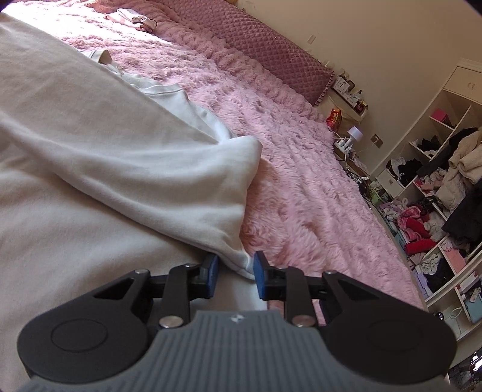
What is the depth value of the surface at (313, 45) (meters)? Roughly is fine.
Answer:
1.72 m
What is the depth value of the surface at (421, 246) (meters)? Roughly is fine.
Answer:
1.42 m
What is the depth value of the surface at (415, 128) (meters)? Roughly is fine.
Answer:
2.01 m
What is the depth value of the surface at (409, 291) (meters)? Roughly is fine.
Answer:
0.31 m
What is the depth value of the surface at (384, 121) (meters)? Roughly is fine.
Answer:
2.06 m
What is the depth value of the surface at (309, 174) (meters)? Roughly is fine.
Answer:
0.44 m
